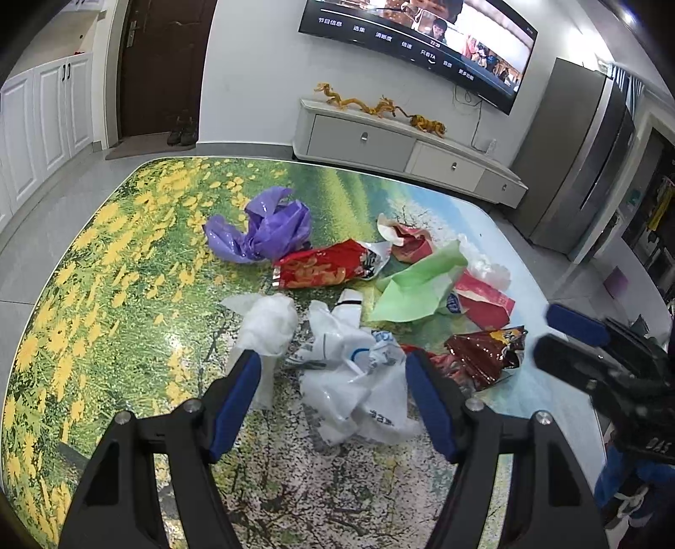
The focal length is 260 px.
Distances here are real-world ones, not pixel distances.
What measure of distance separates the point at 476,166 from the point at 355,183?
5.083 ft

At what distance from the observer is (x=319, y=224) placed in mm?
251

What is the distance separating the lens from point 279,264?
0.170 metres

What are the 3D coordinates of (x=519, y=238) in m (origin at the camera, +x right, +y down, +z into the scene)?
(1.490, -0.371, 1.675)

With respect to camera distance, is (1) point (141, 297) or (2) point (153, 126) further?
(2) point (153, 126)

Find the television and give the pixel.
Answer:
[422, 38]

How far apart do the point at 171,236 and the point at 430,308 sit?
21.6 centimetres

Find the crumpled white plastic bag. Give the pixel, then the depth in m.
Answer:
(354,380), 0.103 m

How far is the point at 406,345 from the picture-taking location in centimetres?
17.8

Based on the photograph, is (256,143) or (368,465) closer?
(368,465)

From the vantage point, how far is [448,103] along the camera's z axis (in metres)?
1.302

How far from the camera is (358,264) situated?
19.0 cm

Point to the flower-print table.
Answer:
(105,274)

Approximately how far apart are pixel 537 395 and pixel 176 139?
2.069m

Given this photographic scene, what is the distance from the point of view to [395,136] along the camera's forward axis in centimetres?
121.1

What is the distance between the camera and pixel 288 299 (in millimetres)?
146

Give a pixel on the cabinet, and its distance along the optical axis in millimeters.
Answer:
(404, 143), 1250 millimeters

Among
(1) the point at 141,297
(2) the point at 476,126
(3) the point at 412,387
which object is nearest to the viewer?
(3) the point at 412,387

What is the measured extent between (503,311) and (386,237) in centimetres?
12.3

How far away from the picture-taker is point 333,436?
0.334ft

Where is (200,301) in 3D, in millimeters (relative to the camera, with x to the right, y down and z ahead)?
(-92, 12, 162)
